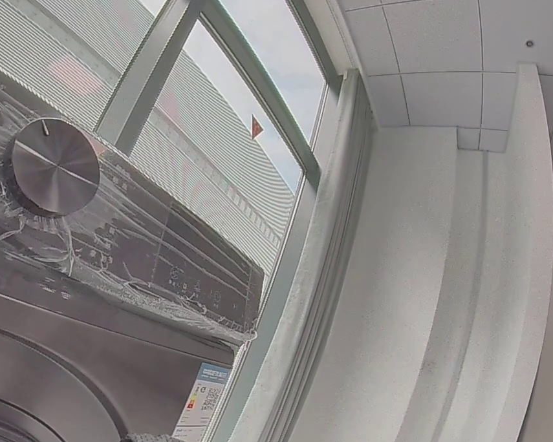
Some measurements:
Input: what is distance of the point at <308, 31> to the camera
(Unit: meters)
Output: Around 2.29 m.
Input: Quick check: how far is the point at <389, 364> from the point at <249, 134> (meters)?
Output: Around 1.71 m.
Input: I'm trying to figure out if the point at <165, 353> or the point at <176, 79> is closer to the camera. Which?
Output: The point at <165, 353>.
Input: how far is the point at <197, 48> from the point at <165, 353> in real life
(Unit: meters)
Output: Around 1.44 m.
Input: In this image, which is closer: the point at <389, 364> or the point at <249, 134>?
Output: The point at <249, 134>.
